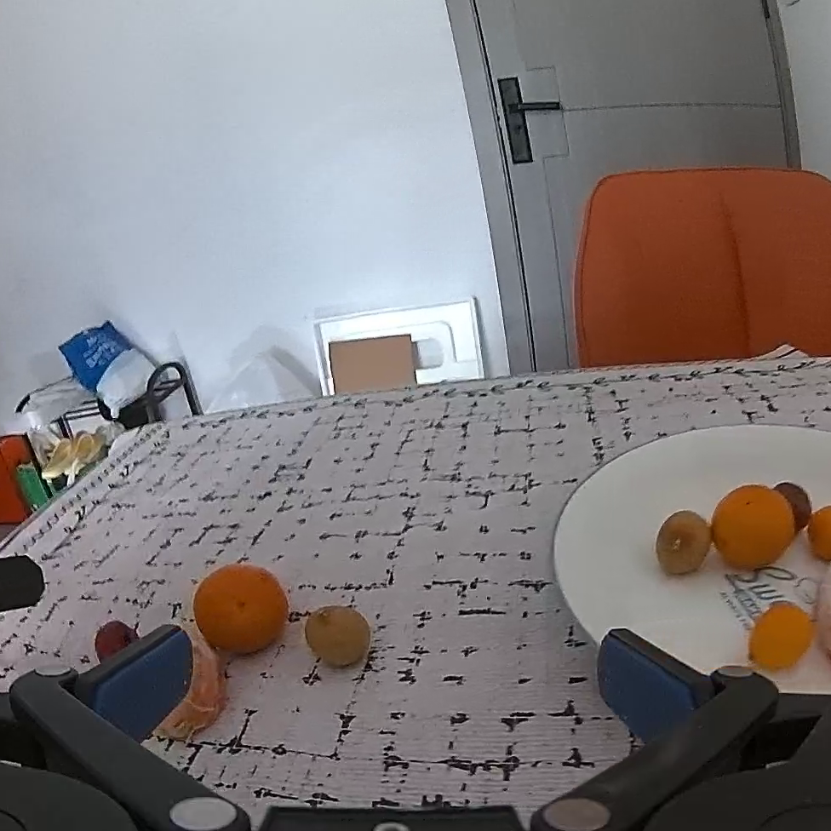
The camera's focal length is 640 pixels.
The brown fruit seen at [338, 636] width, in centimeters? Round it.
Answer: 3 cm
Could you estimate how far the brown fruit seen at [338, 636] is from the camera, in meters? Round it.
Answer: 0.26 m
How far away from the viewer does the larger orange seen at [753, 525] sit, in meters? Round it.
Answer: 0.25 m
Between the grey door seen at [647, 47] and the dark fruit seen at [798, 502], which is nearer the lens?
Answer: the dark fruit
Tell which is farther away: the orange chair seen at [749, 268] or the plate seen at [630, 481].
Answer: the orange chair
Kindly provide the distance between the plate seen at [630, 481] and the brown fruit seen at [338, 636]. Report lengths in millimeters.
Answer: 158 mm
